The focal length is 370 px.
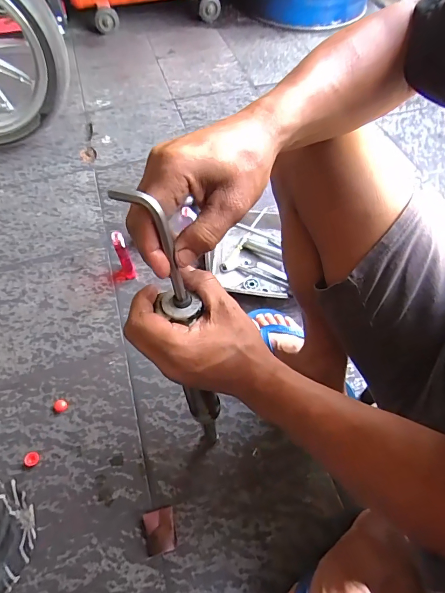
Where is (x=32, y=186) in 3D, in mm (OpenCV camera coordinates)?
(-521, -302, 1009)

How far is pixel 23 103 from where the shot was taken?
100.7 centimetres

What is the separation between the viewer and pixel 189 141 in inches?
9.85

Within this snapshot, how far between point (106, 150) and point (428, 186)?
0.917 m

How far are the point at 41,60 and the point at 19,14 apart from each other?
3.81 inches

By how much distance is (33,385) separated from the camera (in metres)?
0.707

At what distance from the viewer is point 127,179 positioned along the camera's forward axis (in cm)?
100.8

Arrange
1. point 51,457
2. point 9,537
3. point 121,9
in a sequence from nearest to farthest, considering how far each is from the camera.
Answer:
1. point 9,537
2. point 51,457
3. point 121,9

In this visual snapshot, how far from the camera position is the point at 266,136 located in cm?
27.3

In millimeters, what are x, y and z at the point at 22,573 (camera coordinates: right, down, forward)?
(-298, 413, 548)

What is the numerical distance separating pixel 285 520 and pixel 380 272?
1.386 feet

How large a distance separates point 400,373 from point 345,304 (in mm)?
108

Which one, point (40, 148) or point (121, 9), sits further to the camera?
point (121, 9)

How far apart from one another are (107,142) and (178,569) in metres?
1.073

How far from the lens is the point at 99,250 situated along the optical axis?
88.4 cm

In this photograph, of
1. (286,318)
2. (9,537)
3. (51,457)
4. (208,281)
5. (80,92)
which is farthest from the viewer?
(80,92)

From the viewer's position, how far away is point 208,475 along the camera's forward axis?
0.622 m

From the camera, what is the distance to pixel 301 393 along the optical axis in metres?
0.308

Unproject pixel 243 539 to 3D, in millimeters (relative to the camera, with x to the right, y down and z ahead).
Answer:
(32, 378, 572)

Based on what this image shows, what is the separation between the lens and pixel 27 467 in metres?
0.625

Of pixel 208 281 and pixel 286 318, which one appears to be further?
pixel 286 318

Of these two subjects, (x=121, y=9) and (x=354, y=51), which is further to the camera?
(x=121, y=9)

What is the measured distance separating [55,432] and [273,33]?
1578 millimetres
